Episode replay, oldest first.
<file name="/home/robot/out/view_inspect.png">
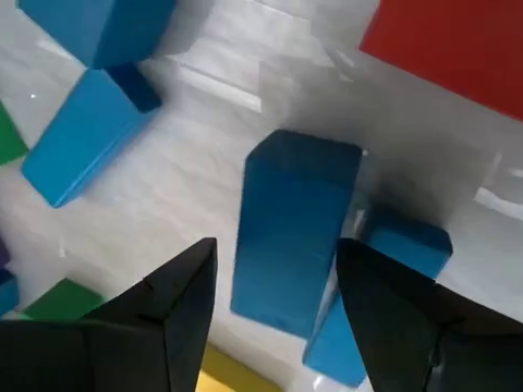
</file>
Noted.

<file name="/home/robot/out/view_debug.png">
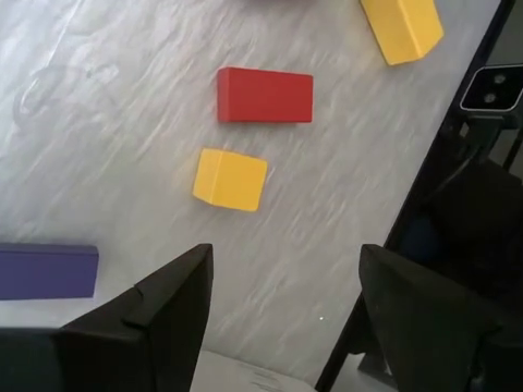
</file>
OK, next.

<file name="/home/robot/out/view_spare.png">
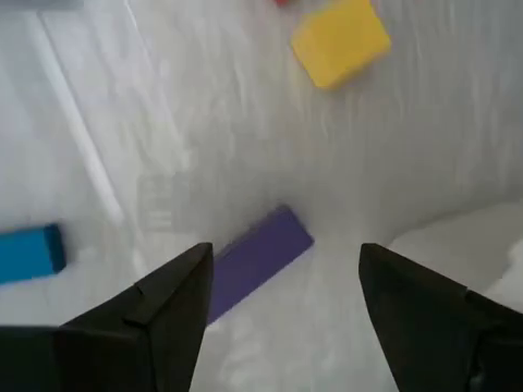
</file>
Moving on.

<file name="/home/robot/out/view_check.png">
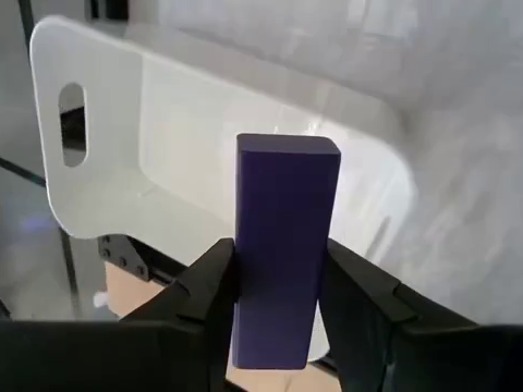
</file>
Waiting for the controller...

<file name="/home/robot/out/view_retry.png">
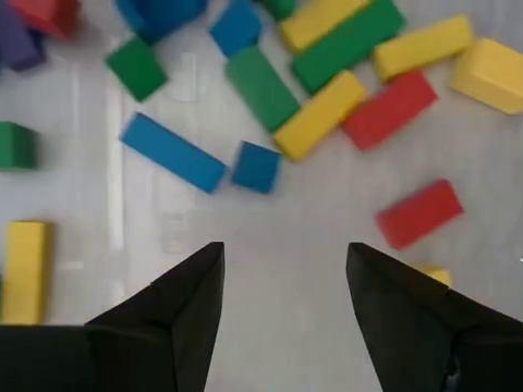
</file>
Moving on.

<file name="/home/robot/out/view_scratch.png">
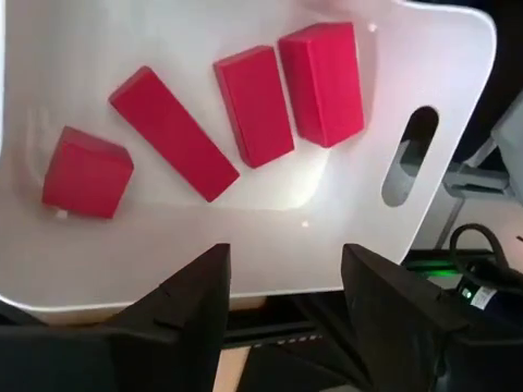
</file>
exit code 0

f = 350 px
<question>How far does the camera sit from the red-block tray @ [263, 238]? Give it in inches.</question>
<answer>8.4 inches.</answer>
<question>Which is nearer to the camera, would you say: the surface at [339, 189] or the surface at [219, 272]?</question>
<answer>The surface at [219, 272].</answer>
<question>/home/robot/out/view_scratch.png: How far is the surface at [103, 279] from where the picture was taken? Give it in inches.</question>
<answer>5.3 inches.</answer>
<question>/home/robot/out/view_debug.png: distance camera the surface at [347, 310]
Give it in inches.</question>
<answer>11.9 inches.</answer>
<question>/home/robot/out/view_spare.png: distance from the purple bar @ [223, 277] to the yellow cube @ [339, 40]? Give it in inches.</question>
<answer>4.8 inches.</answer>
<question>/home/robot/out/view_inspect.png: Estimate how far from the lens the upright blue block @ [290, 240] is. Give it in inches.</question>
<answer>3.9 inches.</answer>
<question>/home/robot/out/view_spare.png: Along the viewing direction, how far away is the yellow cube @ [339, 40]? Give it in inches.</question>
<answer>5.9 inches.</answer>
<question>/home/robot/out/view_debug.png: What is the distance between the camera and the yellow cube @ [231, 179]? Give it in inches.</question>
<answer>7.5 inches.</answer>
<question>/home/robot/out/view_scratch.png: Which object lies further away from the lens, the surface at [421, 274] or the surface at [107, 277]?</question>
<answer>The surface at [421, 274].</answer>
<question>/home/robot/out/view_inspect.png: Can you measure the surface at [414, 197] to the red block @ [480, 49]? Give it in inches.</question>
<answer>1.8 inches.</answer>
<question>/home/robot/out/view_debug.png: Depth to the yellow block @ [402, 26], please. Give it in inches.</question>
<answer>9.5 inches.</answer>
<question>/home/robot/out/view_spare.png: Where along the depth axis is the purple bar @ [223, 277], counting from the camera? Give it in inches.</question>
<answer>6.9 inches.</answer>
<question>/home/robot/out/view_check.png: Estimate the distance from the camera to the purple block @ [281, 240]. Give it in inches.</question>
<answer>3.7 inches.</answer>
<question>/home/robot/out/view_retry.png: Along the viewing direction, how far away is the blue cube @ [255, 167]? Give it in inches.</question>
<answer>9.6 inches.</answer>
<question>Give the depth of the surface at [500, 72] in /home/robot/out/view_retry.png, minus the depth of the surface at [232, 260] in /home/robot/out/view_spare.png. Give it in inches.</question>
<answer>3.5 inches.</answer>
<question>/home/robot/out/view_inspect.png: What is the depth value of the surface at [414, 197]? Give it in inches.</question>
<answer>4.5 inches.</answer>
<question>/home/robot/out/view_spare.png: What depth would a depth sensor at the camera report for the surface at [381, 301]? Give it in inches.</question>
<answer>3.6 inches.</answer>
